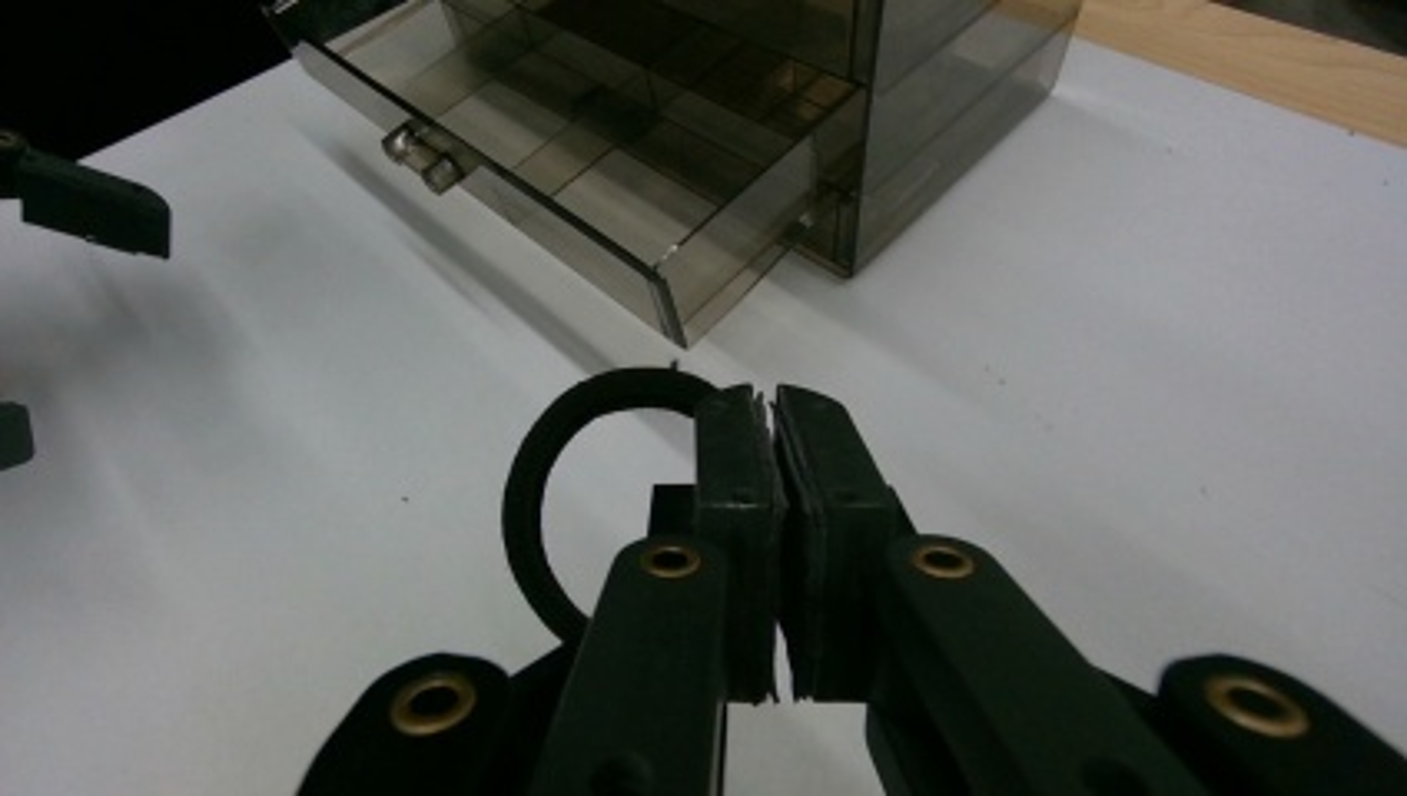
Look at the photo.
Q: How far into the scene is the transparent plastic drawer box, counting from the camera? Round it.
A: Approximately 30cm.
